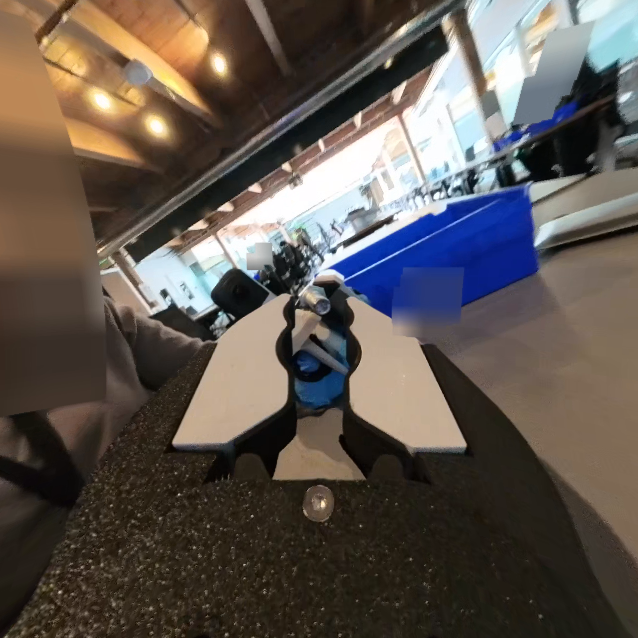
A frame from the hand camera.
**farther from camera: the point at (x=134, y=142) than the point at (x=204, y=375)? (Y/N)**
Y

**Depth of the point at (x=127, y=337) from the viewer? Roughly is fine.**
15 in

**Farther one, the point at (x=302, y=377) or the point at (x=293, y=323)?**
the point at (x=302, y=377)

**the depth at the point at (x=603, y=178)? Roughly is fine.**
20 in

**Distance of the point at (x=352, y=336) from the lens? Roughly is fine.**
4 in

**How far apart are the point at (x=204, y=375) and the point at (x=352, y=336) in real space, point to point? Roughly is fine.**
2 in

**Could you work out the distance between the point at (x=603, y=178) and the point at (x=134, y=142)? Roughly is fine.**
212 in

